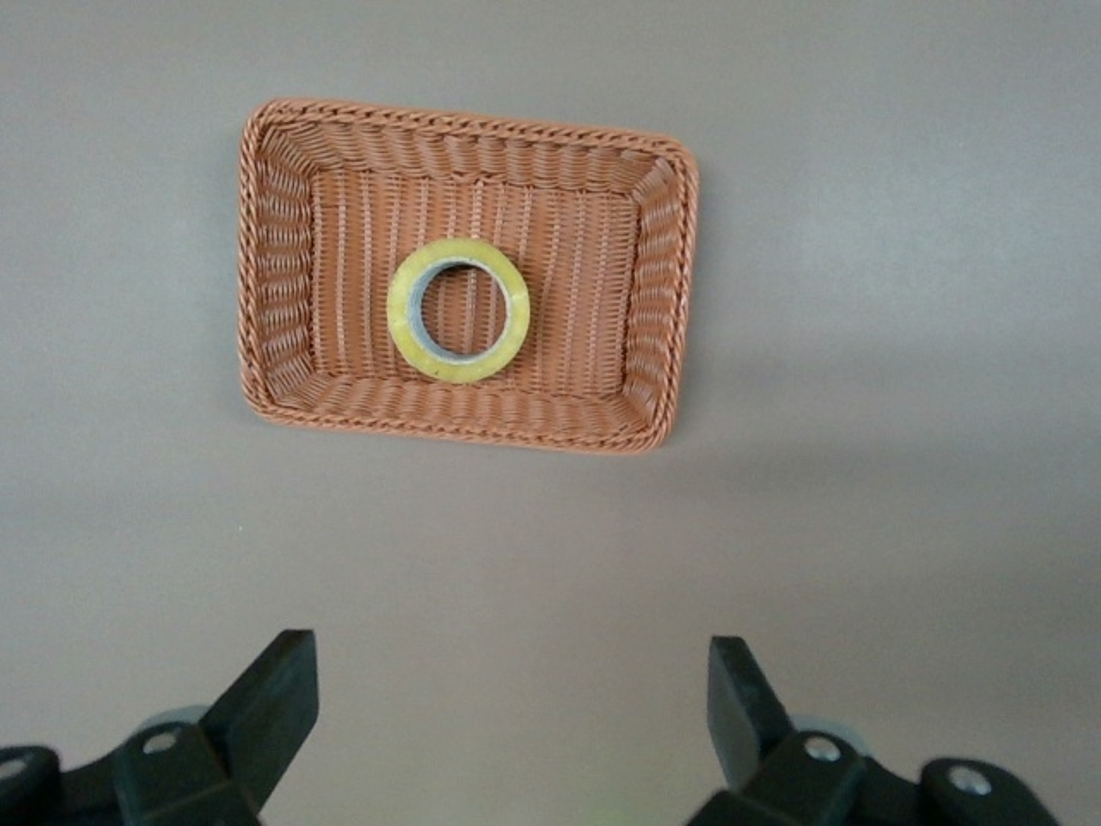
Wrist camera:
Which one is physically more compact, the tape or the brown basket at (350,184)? the tape
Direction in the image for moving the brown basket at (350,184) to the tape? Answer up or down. down
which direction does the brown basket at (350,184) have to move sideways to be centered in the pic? right
